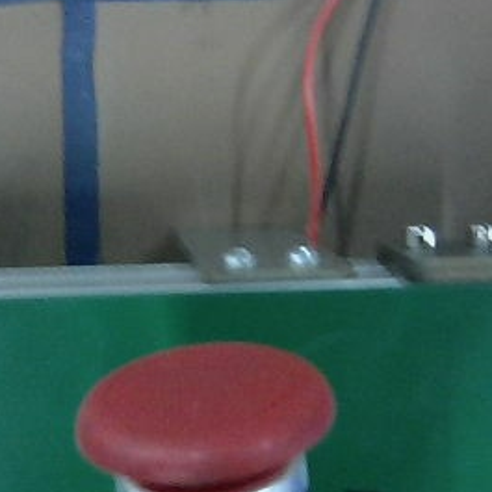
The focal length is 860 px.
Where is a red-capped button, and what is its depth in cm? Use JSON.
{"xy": [203, 422], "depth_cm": 13.8}
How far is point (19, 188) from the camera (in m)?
0.251
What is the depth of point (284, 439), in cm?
13.5
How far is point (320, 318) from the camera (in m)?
0.189
